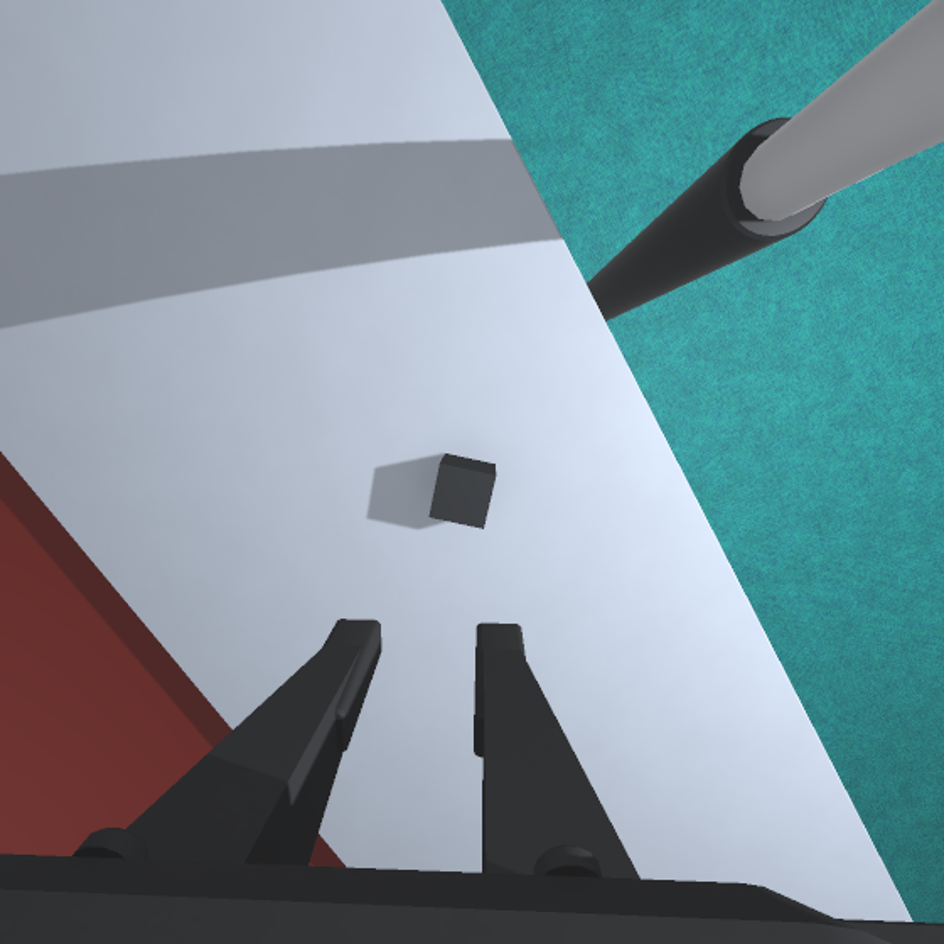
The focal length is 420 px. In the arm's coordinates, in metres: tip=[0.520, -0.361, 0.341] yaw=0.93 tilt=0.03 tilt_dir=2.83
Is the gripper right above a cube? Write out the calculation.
Cube: at (462, 491)
Spot straight below the gripper: (474, 431)
Error right in the image ≈ -0.008 m
Error up in the image ≈ -0.047 m
Image right, in the arm's axes = (cos(yaw), sin(yaw)) = (cos(0.93), sin(0.93)) = (0.598, 0.802)
Image up, in the arm's axes = (-sin(yaw), cos(yaw)) = (-0.802, 0.598)
Move = error right · image right + error up · image up = -0.008 · (0.598, 0.802) + (-0.047) · (-0.802, 0.598) = (0.033, -0.035) m
New position = tip + move = (0.520, -0.361) + (0.033, -0.035) = (0.553, -0.396) m
Distance to move = √(0.033² + (-0.035)²) = 0.048 m
Lined up (within 0.02 m)? 0.048 ≥ 0.02, so no
